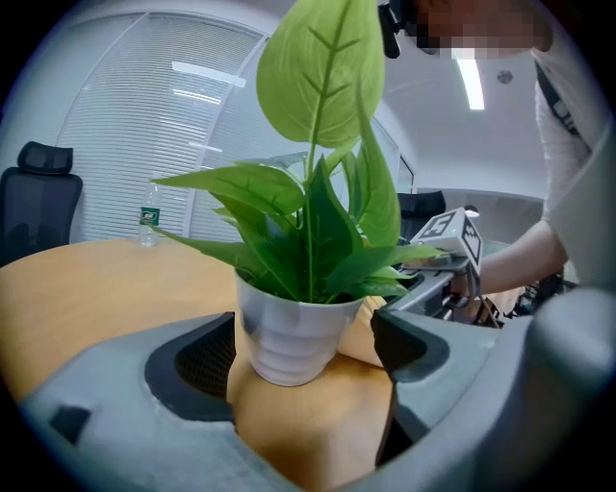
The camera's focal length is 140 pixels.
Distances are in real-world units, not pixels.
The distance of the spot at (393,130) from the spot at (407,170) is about 898 millimetres.
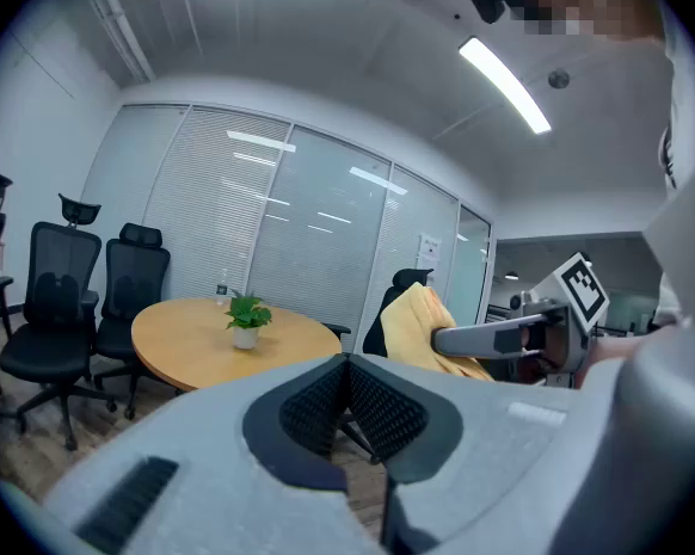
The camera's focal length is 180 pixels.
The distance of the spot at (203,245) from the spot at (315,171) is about 1179 millimetres.
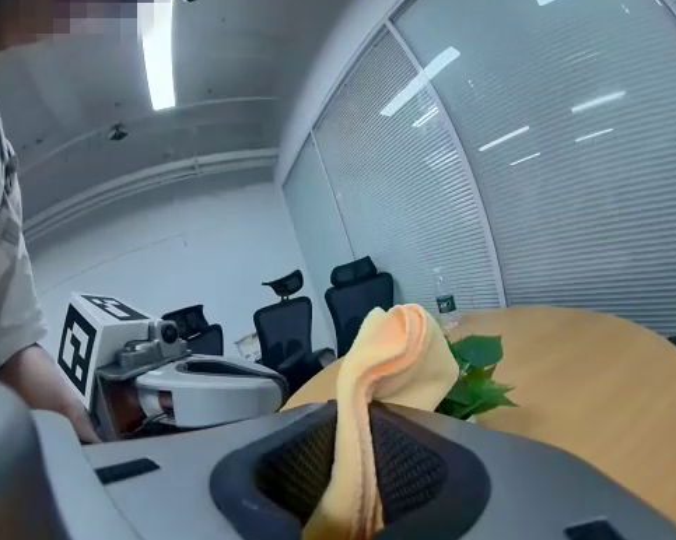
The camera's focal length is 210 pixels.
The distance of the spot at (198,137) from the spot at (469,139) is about 2994 millimetres.
